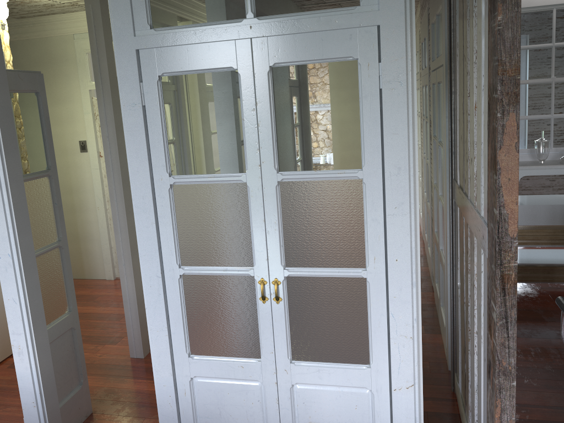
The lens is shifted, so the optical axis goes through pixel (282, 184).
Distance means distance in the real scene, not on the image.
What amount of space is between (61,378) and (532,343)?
10.8ft

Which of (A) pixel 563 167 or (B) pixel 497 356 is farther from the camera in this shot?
(A) pixel 563 167

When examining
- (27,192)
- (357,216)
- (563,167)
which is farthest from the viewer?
(563,167)

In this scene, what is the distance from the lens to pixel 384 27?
1.88m

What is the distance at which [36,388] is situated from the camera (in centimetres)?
260

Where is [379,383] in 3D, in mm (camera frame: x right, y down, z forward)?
(430, 882, 2158)

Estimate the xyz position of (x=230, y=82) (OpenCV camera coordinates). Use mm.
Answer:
(-220, -434, 2079)

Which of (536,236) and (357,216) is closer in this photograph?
(357,216)

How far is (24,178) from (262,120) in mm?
1469

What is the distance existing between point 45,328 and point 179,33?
1.76 metres

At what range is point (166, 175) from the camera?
221 cm

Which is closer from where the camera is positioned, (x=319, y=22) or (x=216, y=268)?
(x=319, y=22)

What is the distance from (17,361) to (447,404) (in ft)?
8.19

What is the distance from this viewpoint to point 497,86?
1596mm

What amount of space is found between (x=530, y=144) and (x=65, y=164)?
4.91 m

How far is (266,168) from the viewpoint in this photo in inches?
82.5

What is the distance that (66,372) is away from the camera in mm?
2971

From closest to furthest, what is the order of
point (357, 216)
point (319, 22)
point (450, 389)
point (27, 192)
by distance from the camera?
point (319, 22) < point (357, 216) < point (27, 192) < point (450, 389)

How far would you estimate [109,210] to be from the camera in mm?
5581

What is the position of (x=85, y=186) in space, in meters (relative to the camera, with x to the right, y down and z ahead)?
(-2.25, 0.03, 5.56)

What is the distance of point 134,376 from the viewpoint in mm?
3583

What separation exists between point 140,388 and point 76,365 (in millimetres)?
546

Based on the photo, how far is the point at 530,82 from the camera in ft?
14.7
